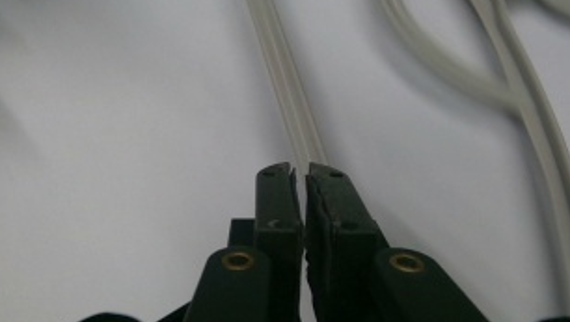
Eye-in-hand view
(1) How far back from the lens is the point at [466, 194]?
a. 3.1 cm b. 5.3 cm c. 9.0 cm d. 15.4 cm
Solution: d. 15.4 cm
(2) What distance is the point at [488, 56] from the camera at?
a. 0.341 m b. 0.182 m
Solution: b. 0.182 m
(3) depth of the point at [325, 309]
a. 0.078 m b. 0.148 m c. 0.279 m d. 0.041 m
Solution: a. 0.078 m
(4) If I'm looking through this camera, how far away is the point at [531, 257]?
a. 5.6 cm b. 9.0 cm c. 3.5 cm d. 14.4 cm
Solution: d. 14.4 cm
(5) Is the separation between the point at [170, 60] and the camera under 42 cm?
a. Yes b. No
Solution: a. Yes
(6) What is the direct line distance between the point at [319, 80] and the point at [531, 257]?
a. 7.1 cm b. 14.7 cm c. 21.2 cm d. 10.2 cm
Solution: d. 10.2 cm
